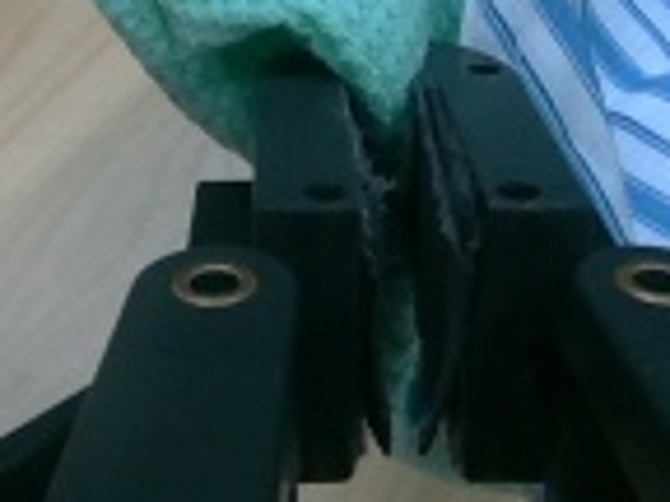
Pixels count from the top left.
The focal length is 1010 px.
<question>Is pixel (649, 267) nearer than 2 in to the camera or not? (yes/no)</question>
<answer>No</answer>
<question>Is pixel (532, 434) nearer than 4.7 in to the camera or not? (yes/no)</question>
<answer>Yes</answer>
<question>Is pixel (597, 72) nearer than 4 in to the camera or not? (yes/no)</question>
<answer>No</answer>
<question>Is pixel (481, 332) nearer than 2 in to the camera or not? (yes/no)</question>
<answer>No</answer>
